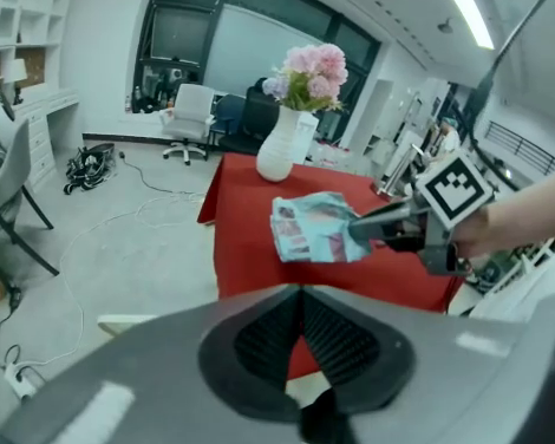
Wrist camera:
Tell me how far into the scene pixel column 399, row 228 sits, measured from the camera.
Somewhere near 20.7 centimetres.
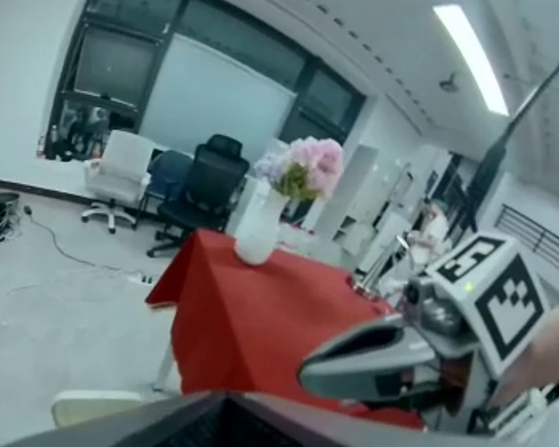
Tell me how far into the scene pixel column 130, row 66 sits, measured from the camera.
Somewhere near 214.9 centimetres.
